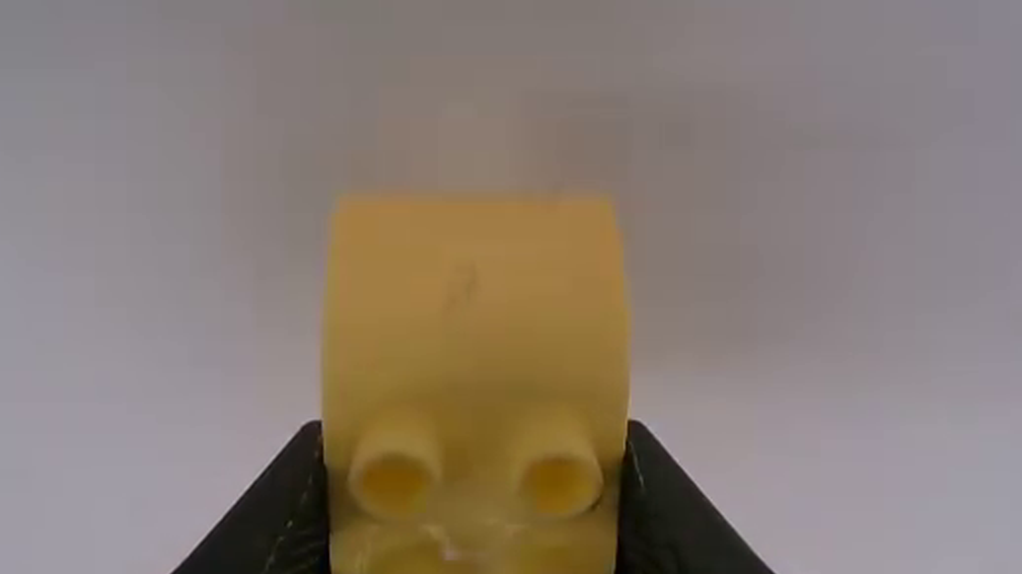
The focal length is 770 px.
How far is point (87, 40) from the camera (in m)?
0.105
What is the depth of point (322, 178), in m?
0.114
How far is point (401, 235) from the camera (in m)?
0.086
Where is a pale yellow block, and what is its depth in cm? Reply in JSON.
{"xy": [474, 318], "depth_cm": 8.1}
